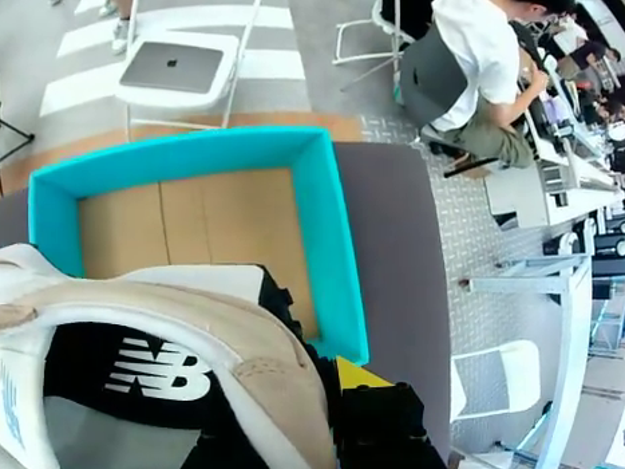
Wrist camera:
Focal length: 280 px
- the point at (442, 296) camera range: 22.1 inches
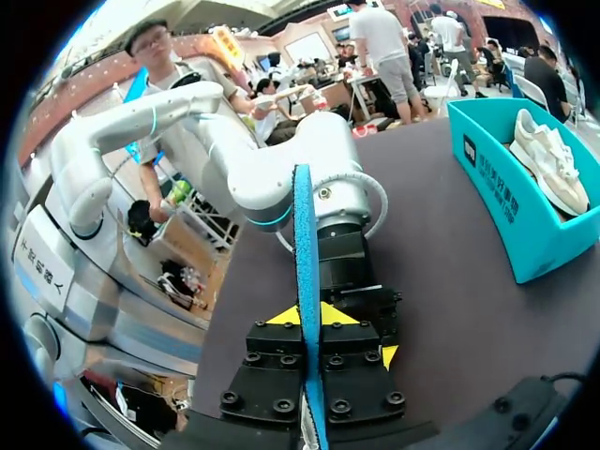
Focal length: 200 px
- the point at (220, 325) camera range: 15.5 inches
